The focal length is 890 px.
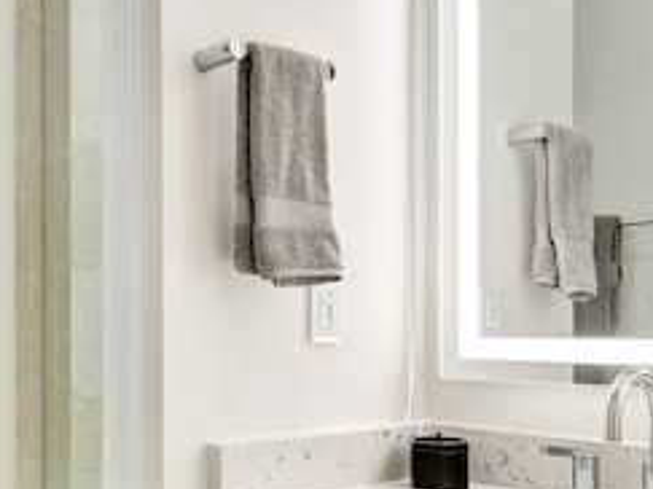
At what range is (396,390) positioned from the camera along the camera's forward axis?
1.81m

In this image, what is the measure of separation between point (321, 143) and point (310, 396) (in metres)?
0.44

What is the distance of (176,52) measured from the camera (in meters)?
1.44

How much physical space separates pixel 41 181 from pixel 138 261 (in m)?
0.69

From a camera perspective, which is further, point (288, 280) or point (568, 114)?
point (568, 114)

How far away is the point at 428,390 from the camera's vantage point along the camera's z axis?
1.86 metres

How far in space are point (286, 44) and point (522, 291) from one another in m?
0.64

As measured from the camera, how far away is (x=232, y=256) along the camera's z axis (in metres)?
1.48

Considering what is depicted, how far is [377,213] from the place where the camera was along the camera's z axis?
70.8 inches

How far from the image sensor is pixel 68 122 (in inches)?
77.8

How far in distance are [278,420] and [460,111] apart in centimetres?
73

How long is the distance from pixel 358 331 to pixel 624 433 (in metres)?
0.47

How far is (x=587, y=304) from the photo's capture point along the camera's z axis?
1.72 meters

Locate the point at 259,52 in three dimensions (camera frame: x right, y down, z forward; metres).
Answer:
(-0.11, -0.31, 1.48)

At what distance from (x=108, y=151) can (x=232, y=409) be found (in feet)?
1.58

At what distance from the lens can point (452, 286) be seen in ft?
6.07

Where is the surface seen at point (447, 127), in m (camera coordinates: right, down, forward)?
(0.22, -0.23, 1.88)

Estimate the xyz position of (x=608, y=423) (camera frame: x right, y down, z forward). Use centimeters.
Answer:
(44, 30, 158)

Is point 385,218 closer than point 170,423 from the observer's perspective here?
No

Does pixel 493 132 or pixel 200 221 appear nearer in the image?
pixel 200 221

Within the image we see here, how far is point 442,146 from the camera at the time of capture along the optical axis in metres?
1.88
